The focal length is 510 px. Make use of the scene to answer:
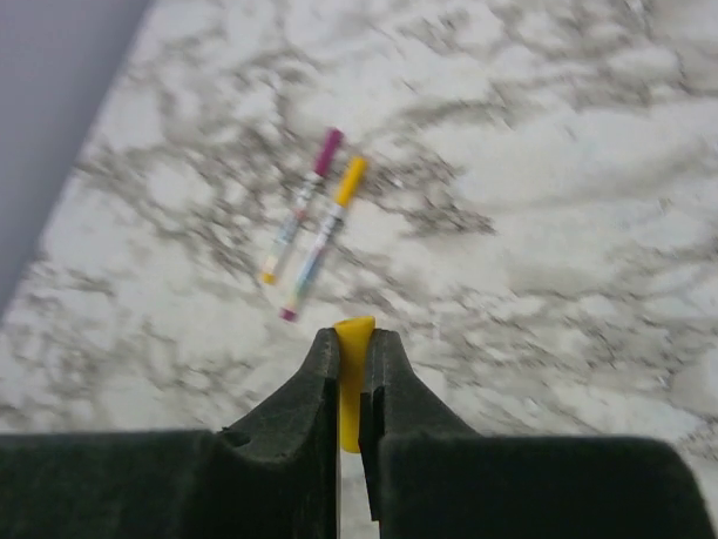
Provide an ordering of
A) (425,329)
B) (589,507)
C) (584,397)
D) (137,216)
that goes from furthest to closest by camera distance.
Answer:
1. (137,216)
2. (425,329)
3. (584,397)
4. (589,507)

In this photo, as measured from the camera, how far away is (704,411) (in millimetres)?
254

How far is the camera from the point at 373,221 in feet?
1.30

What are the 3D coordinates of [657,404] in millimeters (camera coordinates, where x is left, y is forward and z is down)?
(-162, 266, 73)

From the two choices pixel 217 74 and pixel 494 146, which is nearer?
pixel 494 146

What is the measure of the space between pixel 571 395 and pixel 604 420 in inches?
0.87

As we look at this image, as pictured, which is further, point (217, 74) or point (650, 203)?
point (217, 74)

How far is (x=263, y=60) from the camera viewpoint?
52.5 cm

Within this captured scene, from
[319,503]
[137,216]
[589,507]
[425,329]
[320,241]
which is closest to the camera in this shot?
[589,507]

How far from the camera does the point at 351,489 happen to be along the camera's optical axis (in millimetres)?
93

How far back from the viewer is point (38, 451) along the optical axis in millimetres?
34

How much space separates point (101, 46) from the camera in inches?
26.66

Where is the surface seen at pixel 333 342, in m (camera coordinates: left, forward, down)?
(0.006, 0.130, 0.019)

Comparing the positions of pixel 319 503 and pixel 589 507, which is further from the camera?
pixel 319 503

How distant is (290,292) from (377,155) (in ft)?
0.43

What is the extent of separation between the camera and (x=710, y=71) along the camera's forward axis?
11.95 inches

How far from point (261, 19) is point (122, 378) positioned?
0.39 metres

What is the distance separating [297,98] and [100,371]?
1.070 feet

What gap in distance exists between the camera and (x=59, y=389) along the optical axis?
0.53 meters

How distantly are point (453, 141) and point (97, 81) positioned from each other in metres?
0.53

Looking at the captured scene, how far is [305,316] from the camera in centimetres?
40.1

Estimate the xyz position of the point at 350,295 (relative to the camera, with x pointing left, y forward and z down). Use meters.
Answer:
(0.006, 0.387, 0.020)

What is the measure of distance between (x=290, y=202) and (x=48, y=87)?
0.41 meters
